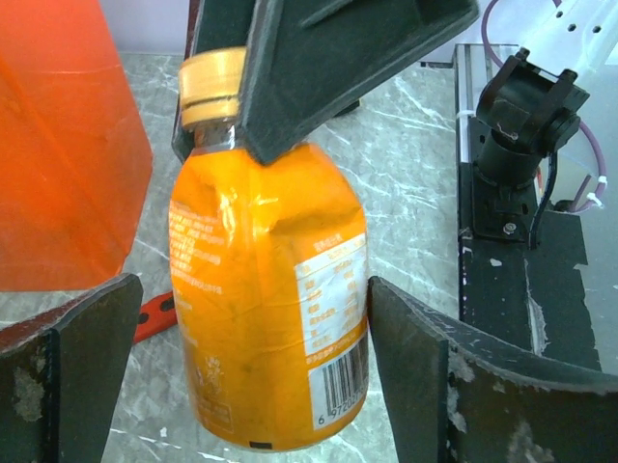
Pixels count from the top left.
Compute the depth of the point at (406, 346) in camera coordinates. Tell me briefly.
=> 4.3 inches from the camera.
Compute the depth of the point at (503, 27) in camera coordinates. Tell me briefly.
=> 27.0 inches from the camera.
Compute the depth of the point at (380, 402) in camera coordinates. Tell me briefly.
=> 15.0 inches from the camera.
